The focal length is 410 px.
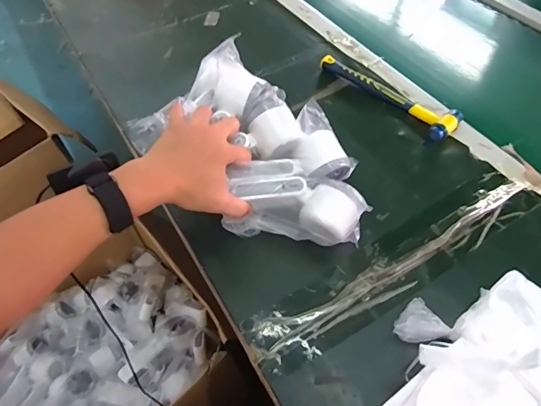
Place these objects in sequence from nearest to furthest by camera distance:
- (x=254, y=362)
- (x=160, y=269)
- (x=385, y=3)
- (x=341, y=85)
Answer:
(x=254, y=362) < (x=341, y=85) < (x=160, y=269) < (x=385, y=3)

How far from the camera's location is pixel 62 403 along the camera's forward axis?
781mm

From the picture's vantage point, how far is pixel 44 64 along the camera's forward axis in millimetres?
1910

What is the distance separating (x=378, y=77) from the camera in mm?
678

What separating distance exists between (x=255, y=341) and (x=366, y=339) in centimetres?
11.7

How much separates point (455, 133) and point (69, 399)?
826mm

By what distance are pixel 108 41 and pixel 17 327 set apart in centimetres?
66.5

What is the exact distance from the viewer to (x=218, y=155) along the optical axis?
432mm

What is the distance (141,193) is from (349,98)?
1.292 ft

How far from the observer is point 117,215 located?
38.6cm

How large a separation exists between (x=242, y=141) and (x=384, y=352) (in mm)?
276

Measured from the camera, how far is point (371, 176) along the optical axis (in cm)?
56.0

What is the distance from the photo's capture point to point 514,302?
0.394 metres

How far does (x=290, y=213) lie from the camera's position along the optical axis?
498 millimetres

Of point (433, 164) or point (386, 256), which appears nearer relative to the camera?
point (386, 256)

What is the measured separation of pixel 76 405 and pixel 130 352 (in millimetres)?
131

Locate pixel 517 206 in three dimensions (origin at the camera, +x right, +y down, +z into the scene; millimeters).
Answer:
(304, 4, 505)

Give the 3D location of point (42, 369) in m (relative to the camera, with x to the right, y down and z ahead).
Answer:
(-0.480, 0.352, 0.862)

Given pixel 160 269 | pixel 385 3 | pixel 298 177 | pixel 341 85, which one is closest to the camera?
pixel 298 177

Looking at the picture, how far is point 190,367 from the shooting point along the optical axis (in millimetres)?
810

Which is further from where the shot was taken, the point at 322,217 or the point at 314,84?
the point at 314,84

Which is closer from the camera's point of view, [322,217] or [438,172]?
[322,217]

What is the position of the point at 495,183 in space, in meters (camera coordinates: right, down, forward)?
(0.297, -0.026, 0.540)
